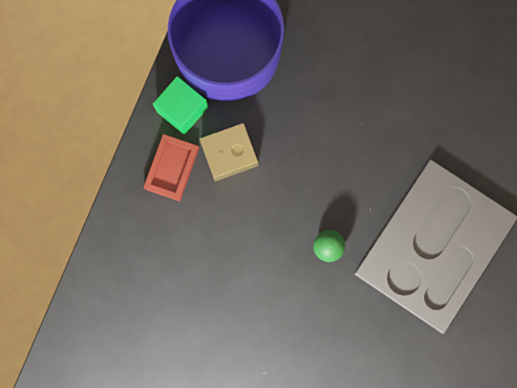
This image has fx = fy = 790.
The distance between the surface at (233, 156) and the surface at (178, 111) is 10 centimeters.
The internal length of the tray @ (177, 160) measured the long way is 6 centimeters.
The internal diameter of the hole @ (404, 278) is 5 centimeters.
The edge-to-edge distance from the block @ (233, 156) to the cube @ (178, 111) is 3 centimeters.
